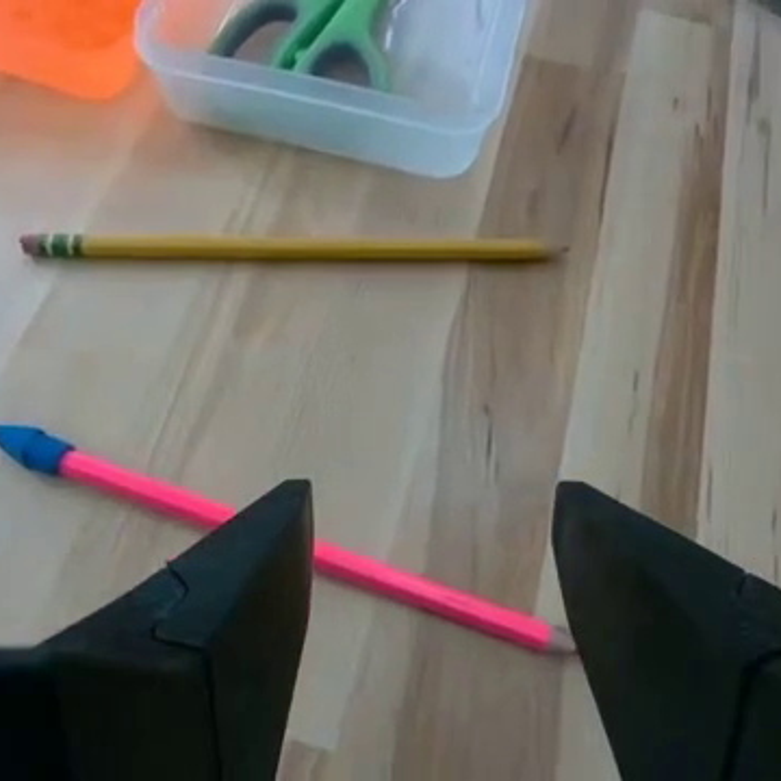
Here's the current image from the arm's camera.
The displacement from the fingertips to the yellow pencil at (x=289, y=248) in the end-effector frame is 4.2 centimetres left, 2.1 centimetres up and 15.1 centimetres forward.
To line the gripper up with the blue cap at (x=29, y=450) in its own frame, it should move 11.2 centimetres left and 2.8 centimetres down.
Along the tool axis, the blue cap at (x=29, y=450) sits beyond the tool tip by 8.9 centimetres.
